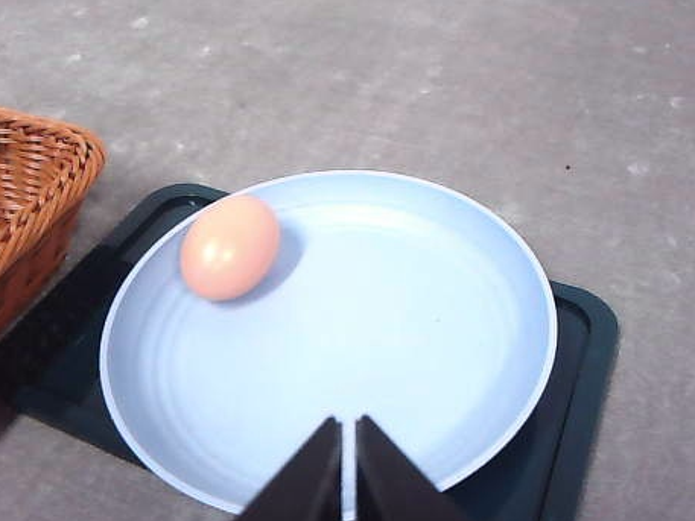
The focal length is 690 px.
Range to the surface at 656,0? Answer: Approximately 56.5 centimeters.
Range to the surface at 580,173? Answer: Approximately 41.3 centimeters.
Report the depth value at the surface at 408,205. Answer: Approximately 36.2 centimeters.
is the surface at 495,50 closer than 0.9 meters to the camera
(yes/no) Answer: Yes.
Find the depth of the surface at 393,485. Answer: Approximately 9.5 centimeters.
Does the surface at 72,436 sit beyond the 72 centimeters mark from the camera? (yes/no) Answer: No.
